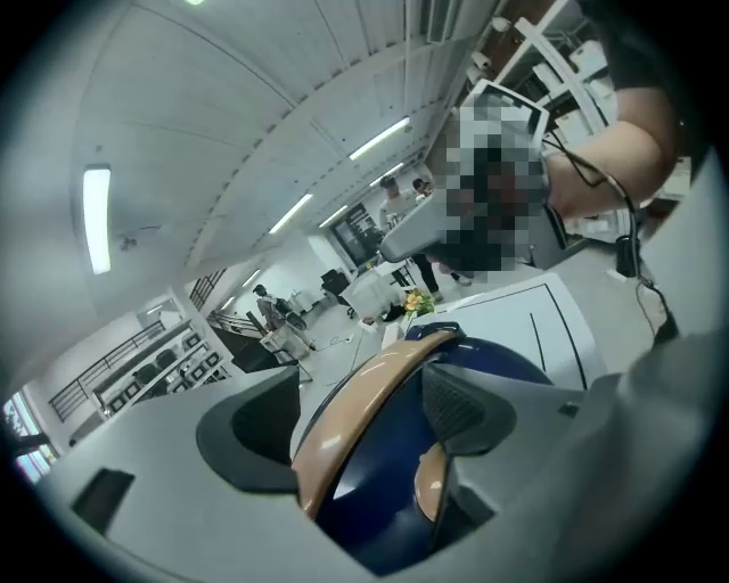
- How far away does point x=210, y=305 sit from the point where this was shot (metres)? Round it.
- 4.63 m
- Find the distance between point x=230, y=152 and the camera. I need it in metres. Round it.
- 1.31 m
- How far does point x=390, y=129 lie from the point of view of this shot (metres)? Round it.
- 2.30 m
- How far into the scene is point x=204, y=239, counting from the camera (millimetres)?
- 2144 mm
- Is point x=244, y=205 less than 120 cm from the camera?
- No
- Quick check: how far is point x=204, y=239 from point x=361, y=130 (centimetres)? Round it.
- 325 cm
